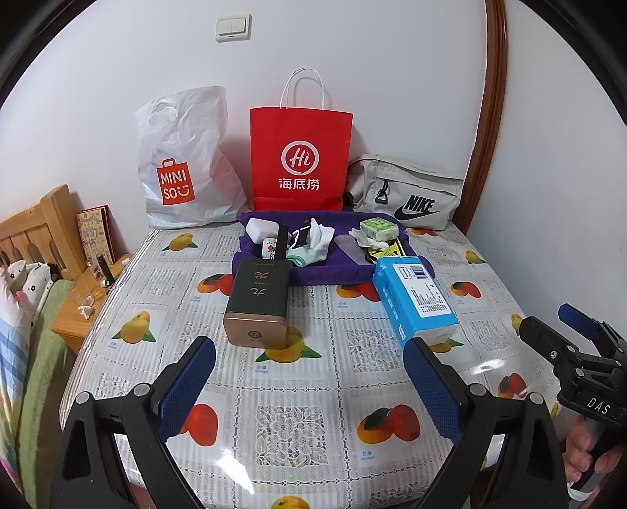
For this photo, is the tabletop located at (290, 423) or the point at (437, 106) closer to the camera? the tabletop located at (290, 423)
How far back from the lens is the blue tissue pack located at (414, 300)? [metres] approx. 0.33 m
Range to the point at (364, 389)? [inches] approx. 11 in
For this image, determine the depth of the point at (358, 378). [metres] approx. 0.29 m
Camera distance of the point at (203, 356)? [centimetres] approx. 10 cm
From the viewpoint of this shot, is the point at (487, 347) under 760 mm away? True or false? true
